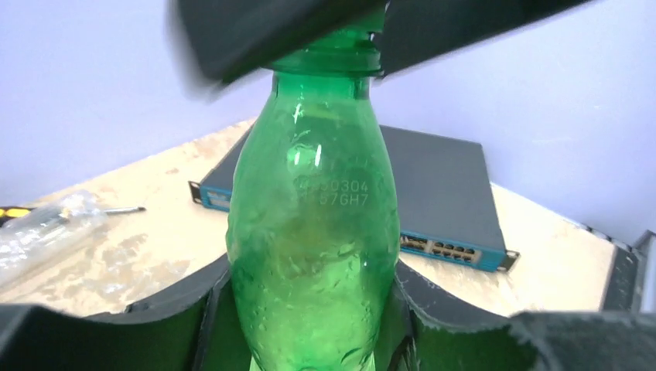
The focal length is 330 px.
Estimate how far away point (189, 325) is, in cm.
6.7
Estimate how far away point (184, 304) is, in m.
0.073
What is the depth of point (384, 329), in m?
0.096
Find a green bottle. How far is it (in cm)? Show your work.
Position in the image: (312, 235)
Edges: (231, 201), (394, 188)
Size in pixels = √((394 − 231)² + (201 − 188)²) = 164 px
Physical size ≈ 4.5 cm
Distance = focal length × physical size / size in pixels = 330 × 4.5 / 164 = 9.1 cm
